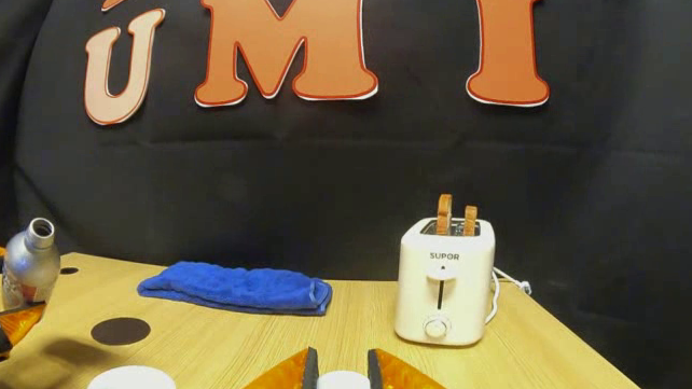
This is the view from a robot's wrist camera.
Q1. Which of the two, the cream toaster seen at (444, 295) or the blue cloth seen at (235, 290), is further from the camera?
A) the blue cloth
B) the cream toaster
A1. A)

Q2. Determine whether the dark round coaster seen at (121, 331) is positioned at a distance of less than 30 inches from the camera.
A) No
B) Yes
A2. B)

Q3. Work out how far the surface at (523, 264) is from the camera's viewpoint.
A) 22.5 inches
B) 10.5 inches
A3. A)

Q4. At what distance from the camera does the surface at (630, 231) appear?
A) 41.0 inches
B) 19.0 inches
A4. B)

